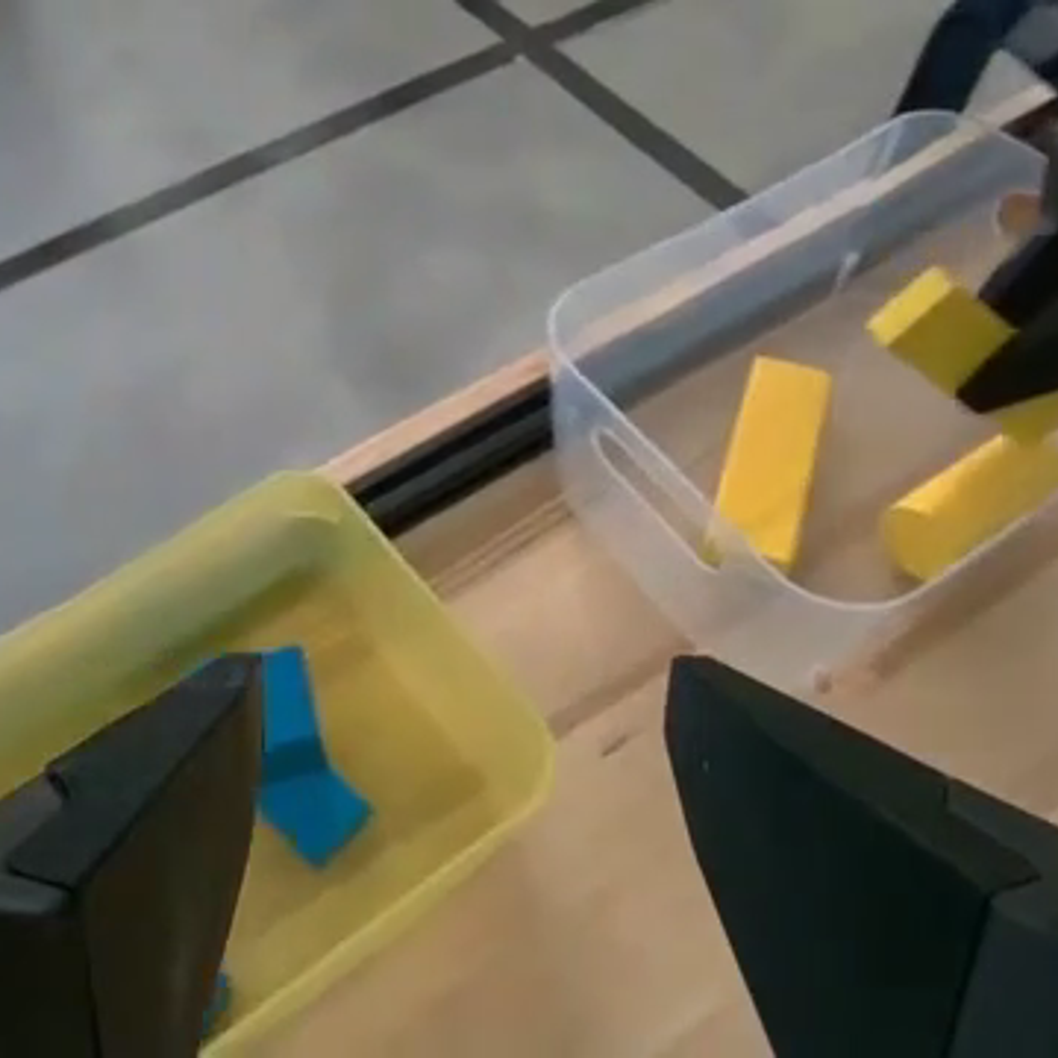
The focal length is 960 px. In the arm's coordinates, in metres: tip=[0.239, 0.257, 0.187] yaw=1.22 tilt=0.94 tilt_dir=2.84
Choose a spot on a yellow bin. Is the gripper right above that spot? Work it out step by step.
Yellow bin: at (421, 636)
Where the gripper would land: (479, 987)
Error right in the picture ≈ -0.013 m
Error up in the picture ≈ 0.092 m
Picture right, in the arm's axes = (cos(yaw), sin(yaw)) = (cos(1.22), sin(1.22)) = (0.344, 0.939)
Picture up, in the arm's axes = (-sin(yaw), cos(yaw)) = (-0.939, 0.344)
Move = error right * picture right + error up * picture up = -0.013 * (0.344, 0.939) + 0.092 * (-0.939, 0.344) = (-0.091, 0.019) m
Target = tip + move = (0.239, 0.257) + (-0.091, 0.019) = (0.148, 0.276) m
Length of the move = sqrt((-0.091)^2 + 0.019^2) = 0.093 m
Lined up (within 0.02 m)? 0.093 >= 0.02, so no
